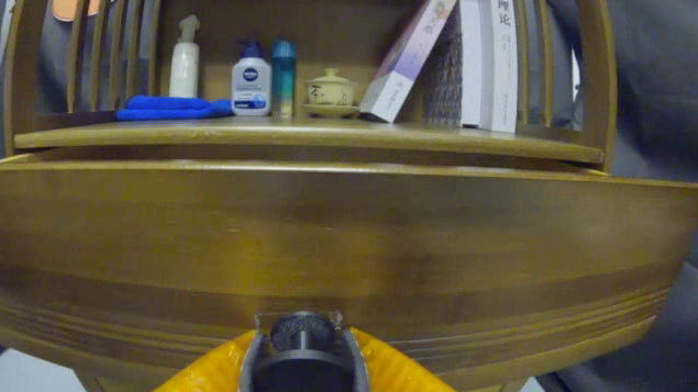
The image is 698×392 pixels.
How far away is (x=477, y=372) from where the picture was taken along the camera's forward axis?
17.7 centimetres

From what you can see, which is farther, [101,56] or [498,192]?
[101,56]

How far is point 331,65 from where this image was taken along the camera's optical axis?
59.2 cm

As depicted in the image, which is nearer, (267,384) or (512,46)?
(267,384)

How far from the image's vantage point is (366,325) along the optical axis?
0.155 metres

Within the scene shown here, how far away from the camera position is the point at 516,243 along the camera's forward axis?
152 mm

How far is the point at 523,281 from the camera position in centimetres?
16.0

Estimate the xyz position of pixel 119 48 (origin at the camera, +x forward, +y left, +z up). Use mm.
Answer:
(402, 335, 257)

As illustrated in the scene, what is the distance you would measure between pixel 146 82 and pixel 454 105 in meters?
0.505

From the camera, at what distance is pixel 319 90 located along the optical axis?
0.544m

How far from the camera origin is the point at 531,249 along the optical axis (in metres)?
0.154

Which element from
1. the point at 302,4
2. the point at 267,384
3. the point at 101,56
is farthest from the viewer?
the point at 302,4

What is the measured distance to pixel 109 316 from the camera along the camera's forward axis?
139mm

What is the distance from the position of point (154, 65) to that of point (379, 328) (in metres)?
0.604

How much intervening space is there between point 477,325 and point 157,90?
62.5 centimetres

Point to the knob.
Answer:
(301, 358)

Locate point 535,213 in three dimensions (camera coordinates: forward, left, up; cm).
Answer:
(14.8, -8.8, -0.9)

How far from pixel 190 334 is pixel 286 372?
76 mm
